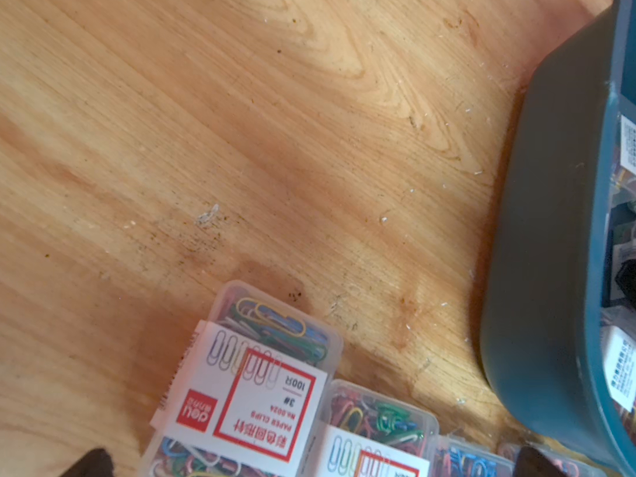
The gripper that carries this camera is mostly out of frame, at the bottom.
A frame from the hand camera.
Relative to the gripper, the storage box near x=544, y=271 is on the right.
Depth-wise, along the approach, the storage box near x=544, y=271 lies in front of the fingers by 8.5 centimetres.
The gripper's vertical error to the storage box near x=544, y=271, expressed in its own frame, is 0.2 centimetres up.
